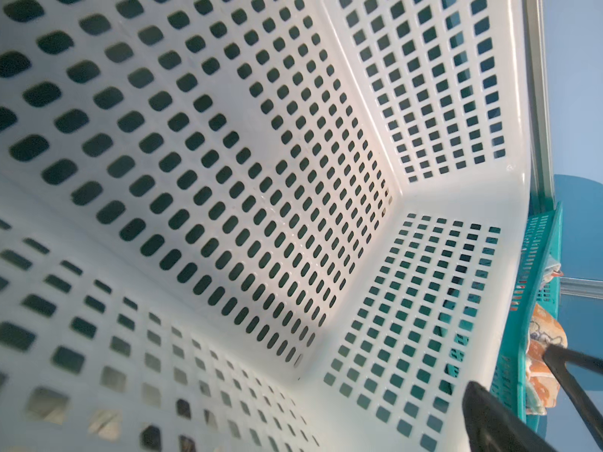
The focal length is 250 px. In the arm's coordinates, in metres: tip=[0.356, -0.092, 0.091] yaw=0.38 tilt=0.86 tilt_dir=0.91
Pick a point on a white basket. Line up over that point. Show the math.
White basket: pixel (428, 196)
Going straight down, the gripper lands at: (233, 314)
Gap right in the picture ≈ 0.192 m
Gap up in the picture ≈ 0.074 m
Picture right, in the arm's axes = (cos(yaw), sin(yaw)) = (cos(0.38), sin(0.38)) = (0.929, 0.371)
Picture up, in the arm's axes = (-sin(yaw), cos(yaw)) = (-0.371, 0.929)
Move = gap right * picture right + gap up * picture up = 0.192 * (0.929, 0.371) + 0.074 * (-0.371, 0.929) = (0.151, 0.140) m
Target = tip + move = (0.356, -0.092) + (0.151, 0.140) = (0.507, 0.048) m
Length of the move = sqrt(0.151^2 + 0.140^2) = 0.206 m
Lined up already (within 0.02 m)? 0.206 >= 0.02, so no
